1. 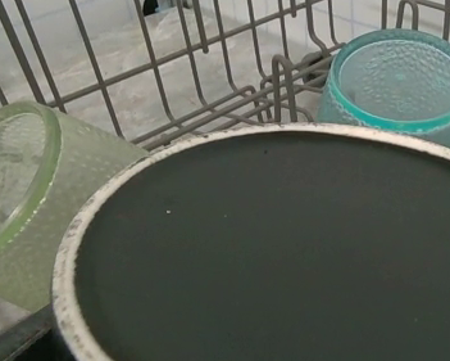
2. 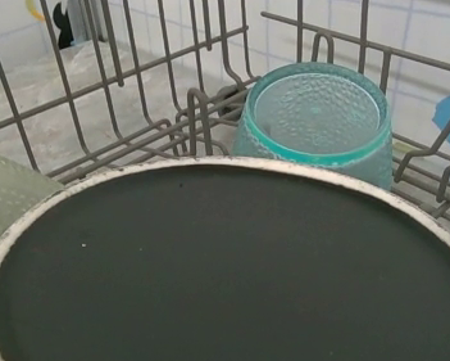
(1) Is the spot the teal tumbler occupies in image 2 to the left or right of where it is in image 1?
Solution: left
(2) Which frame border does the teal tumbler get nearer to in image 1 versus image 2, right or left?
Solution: right
